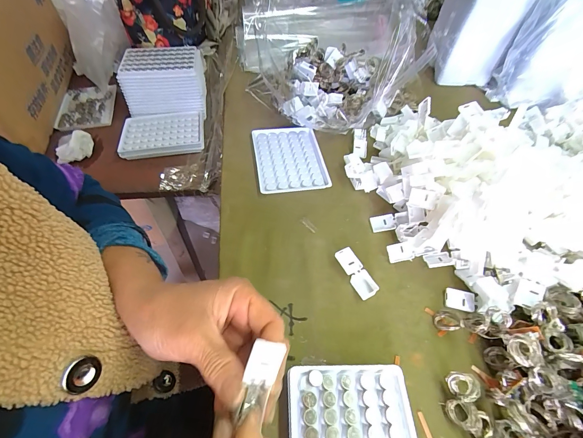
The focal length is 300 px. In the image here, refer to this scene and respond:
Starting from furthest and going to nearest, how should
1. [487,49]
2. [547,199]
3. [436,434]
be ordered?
[487,49] > [547,199] > [436,434]

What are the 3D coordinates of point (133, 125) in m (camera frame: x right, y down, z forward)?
(-0.265, -0.156, 0.493)

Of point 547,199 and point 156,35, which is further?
point 156,35

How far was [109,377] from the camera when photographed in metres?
0.22

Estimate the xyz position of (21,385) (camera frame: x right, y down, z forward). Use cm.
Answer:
(-16.1, 10.0, 17.5)

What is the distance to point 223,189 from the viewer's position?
1.264 ft

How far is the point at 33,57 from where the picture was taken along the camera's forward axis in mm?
463

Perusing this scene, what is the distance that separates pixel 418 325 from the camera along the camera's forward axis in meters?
0.29

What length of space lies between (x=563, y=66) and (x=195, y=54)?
58.9 centimetres

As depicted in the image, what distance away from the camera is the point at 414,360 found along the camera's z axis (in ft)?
0.90

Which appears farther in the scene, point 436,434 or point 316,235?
point 316,235

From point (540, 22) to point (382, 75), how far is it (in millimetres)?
265

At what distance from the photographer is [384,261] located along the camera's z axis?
13.12 inches

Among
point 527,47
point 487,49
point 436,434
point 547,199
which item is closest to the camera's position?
point 436,434

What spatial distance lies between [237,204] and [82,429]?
0.25 metres

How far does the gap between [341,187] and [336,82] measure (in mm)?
182

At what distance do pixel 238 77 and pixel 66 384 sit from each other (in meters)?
0.52

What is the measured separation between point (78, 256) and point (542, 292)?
39.4cm

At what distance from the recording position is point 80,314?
0.20 meters

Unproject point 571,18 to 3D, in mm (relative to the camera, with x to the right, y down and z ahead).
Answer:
(388, -278, 419)

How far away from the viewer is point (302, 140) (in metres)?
0.45

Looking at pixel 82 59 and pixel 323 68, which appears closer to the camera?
pixel 323 68

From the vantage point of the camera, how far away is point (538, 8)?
1.449ft
